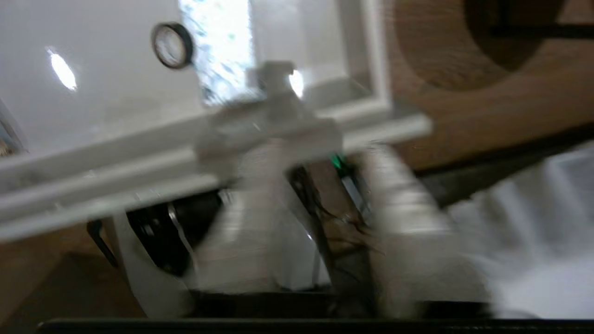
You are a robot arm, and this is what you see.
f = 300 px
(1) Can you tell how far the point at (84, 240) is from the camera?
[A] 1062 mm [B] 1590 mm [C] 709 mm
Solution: A
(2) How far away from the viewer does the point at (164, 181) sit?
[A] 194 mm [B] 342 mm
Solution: B
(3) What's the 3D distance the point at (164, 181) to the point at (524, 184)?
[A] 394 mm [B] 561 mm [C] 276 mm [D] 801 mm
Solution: D
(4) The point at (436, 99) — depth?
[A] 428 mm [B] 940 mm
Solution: B
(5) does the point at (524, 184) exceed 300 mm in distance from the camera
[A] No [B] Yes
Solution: B
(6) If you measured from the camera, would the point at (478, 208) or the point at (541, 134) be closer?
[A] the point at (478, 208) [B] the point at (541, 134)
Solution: A
